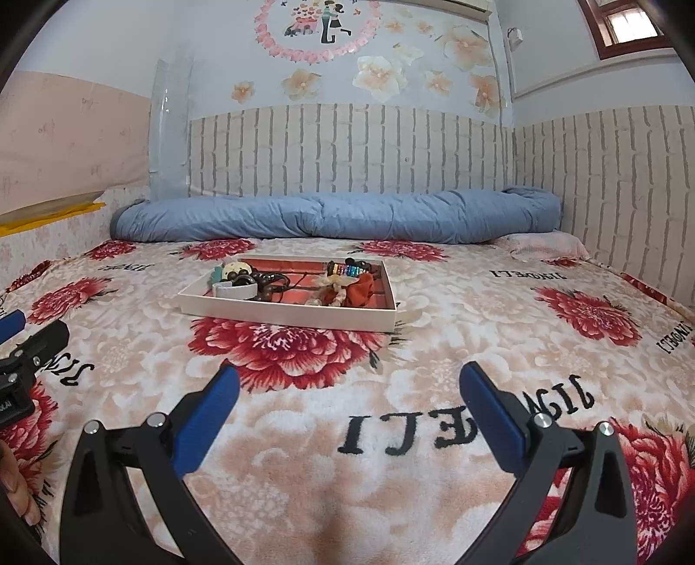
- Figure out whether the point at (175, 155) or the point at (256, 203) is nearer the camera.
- The point at (256, 203).
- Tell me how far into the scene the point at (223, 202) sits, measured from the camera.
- ~0.954 m.
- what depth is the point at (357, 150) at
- ~1.207 m.
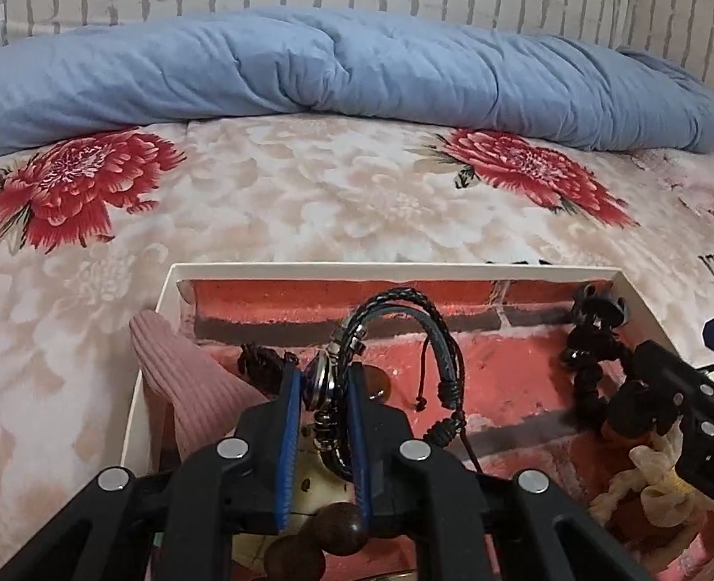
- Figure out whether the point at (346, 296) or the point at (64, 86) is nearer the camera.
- The point at (346, 296).
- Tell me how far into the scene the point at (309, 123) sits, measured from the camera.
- ~0.474 m.
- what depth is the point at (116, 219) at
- ~0.285 m.
